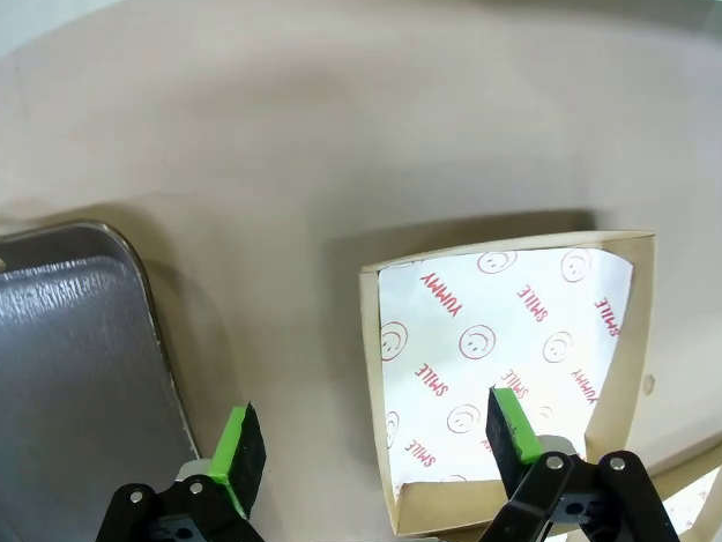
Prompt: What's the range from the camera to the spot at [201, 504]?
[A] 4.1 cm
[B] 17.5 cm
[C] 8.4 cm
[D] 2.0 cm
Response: C

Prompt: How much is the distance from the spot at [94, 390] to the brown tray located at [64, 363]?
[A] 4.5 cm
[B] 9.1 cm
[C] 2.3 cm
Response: C

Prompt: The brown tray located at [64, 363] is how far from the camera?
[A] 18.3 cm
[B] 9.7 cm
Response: A

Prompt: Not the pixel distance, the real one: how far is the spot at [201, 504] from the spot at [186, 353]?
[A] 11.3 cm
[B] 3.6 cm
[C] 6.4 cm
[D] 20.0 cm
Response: A

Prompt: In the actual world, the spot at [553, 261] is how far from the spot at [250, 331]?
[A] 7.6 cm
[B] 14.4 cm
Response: B

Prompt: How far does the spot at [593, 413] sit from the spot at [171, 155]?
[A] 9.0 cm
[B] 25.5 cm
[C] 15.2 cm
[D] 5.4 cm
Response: B

